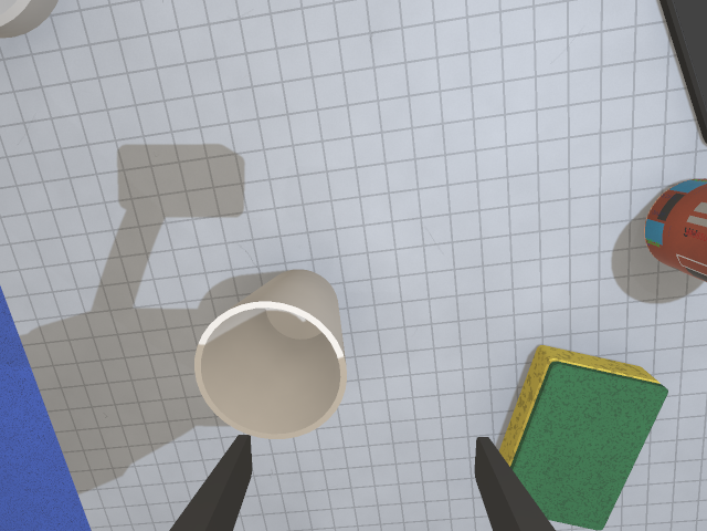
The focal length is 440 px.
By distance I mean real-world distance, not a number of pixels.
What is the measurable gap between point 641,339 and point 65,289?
0.38m

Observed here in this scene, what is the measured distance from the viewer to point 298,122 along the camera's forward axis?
25.6 cm

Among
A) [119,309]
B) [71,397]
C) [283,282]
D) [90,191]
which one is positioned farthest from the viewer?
[71,397]

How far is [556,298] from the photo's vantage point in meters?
0.28

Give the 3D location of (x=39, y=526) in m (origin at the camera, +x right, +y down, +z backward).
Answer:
(-1.105, 0.915, -1.552)

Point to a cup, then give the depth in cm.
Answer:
[275, 358], 26.5 cm

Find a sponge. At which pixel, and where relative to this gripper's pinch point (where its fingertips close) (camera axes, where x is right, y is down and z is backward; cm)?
[580, 433], offset (13.7, 5.4, -15.6)

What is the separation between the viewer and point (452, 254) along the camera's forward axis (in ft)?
0.90

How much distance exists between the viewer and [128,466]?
328mm

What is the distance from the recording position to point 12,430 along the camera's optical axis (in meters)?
1.45

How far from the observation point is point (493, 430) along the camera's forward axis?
0.31 metres

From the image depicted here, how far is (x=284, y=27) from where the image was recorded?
0.796 feet

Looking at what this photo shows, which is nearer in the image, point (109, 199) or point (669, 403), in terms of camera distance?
point (109, 199)

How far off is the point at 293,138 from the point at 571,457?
0.26 meters

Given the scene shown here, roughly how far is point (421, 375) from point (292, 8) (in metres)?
0.23

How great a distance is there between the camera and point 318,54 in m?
0.25

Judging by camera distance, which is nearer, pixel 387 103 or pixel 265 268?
pixel 387 103

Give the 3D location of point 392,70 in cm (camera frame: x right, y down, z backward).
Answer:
(2.2, -10.9, -24.6)

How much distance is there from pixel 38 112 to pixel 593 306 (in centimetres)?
35.8
